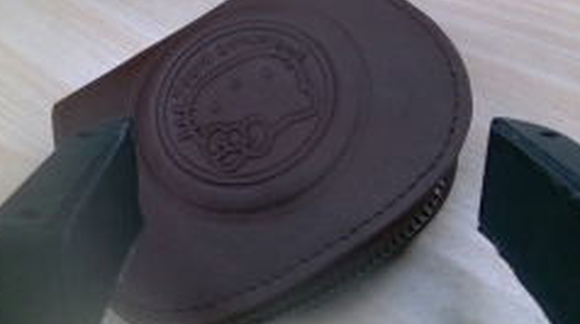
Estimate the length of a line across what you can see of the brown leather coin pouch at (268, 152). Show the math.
True size ~ 8.3 cm
Opposite edges: (192, 24), (345, 282)
Apparent size = sqrt((345 - 192)**2 + (282 - 24)**2) = 300 px
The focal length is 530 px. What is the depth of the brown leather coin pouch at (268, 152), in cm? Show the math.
Depth = focal length * true size / apparent size = 530 * 8.3 / 300 = 14.7 cm
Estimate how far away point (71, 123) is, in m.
0.150
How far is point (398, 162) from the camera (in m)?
0.122
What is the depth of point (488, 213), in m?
0.102
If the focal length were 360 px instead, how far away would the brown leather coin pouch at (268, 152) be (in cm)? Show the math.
Depth = focal length * true size / apparent size = 360 * 8.3 / 300 = 10.0 cm
